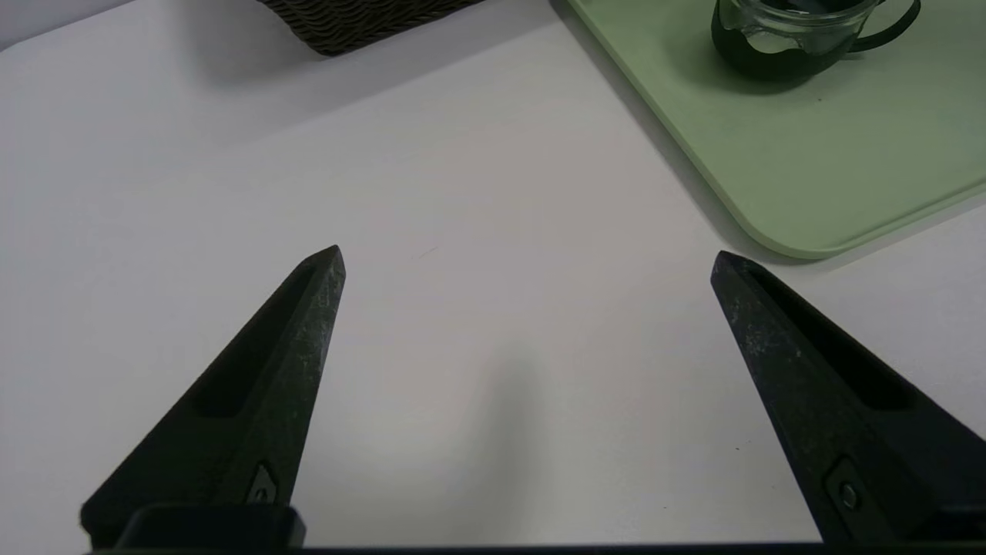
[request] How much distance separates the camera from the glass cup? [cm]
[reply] 25.0 cm
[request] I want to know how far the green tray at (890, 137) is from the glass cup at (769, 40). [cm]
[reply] 8.1 cm
